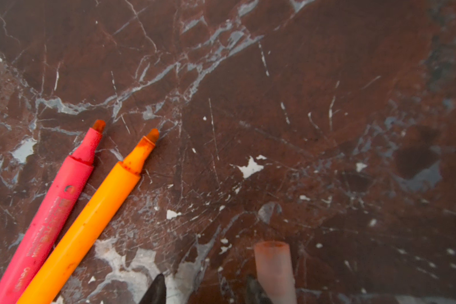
From the camera's view, is the claim 'the pink pen seen at (x=76, y=169) is not left of the pale translucent pen cap seen at (x=273, y=261)' mistaken?
yes

Is nudging the pink pen seen at (x=76, y=169) to the left in the camera frame the way to close the gap between it and the gripper?
no

Viewing this photo on a small screen that starts at the top and scrolls down, which of the pale translucent pen cap seen at (x=273, y=261) or the orange pen seen at (x=122, y=179) comes into view first?
the orange pen

Suppose the image were accidentally flipped horizontally. Would the orange pen seen at (x=122, y=179) then show up to the right or left of the pale translucent pen cap seen at (x=273, y=261)?
right

